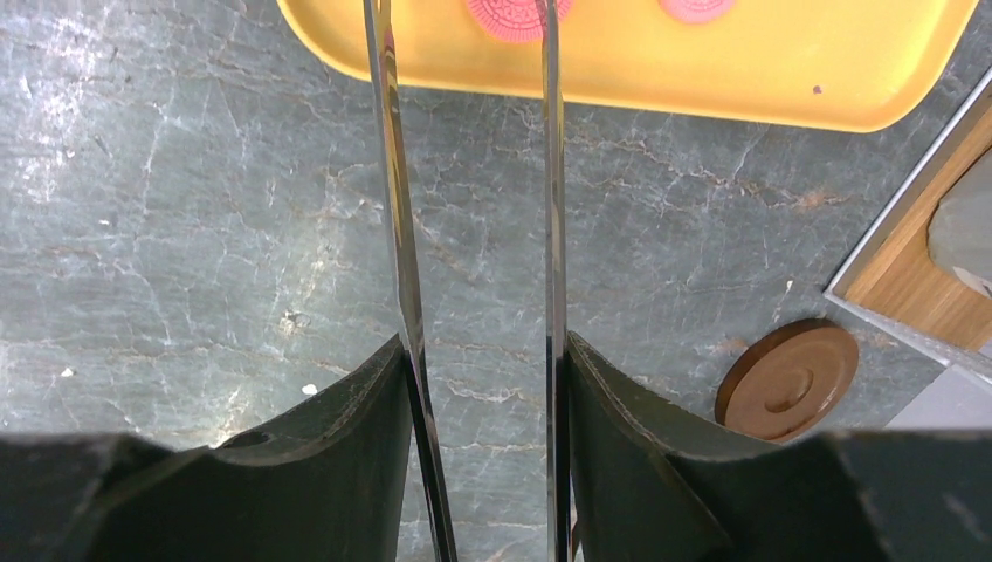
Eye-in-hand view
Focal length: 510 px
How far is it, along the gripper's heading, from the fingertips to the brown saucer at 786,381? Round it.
That'd be 9 cm.

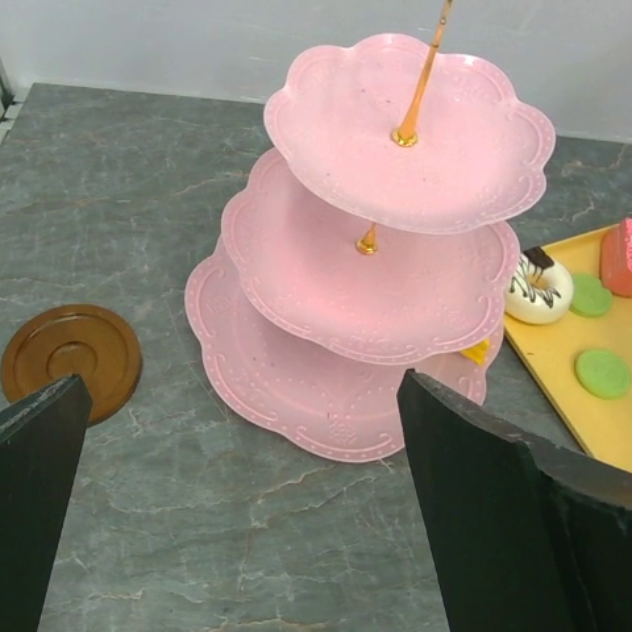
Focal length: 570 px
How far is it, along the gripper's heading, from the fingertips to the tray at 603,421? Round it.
That'd be 14 cm.

